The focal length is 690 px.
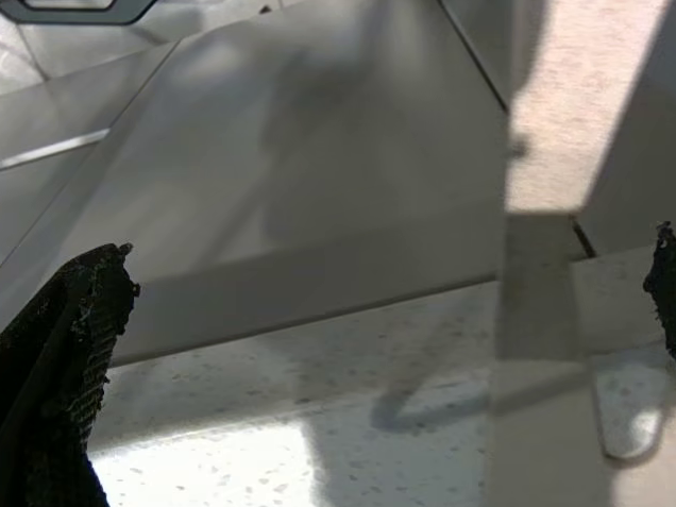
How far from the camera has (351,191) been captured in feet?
1.176

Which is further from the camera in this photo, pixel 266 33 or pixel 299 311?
pixel 266 33

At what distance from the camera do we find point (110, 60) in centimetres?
85.1

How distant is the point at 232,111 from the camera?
52.8cm

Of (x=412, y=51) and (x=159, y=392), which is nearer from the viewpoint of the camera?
(x=159, y=392)

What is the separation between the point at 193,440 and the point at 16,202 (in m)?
0.355

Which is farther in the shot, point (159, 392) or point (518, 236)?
point (159, 392)

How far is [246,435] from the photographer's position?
188 mm

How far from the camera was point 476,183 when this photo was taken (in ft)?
1.088

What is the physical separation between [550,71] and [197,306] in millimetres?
197

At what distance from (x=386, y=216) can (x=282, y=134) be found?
6.19 inches

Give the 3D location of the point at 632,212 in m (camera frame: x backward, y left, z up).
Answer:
(-0.174, -0.074, 0.010)

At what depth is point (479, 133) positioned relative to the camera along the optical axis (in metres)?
0.381

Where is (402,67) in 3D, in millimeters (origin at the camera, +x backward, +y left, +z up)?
(-514, -47, 136)

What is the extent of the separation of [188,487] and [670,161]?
0.157 metres

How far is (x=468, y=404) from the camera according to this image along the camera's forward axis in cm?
18.2

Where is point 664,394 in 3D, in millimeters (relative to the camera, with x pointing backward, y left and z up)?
(-189, -90, -39)

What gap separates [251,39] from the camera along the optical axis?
721 millimetres

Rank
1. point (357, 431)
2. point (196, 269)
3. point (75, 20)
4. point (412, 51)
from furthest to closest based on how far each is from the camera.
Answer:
point (75, 20) → point (412, 51) → point (196, 269) → point (357, 431)

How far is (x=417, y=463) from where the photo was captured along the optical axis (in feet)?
0.633

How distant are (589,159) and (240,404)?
0.364 feet

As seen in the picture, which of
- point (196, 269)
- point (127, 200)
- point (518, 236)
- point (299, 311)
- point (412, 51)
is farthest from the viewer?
point (412, 51)

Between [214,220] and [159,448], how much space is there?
0.631ft
